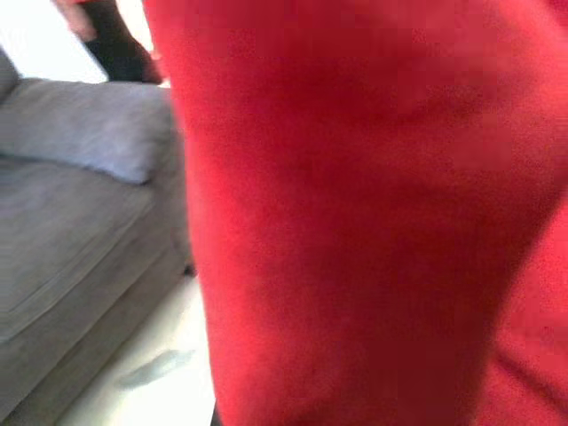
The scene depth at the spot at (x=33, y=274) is 66 cm.
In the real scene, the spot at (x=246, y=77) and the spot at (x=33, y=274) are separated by 74 cm, point to point.
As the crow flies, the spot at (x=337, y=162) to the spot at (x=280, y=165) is 1 cm.
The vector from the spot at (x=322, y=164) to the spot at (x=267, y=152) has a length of 1 cm.
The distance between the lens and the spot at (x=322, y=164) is 6 cm.
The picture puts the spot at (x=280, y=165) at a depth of 6 cm.
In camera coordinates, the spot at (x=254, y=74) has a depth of 8 cm.
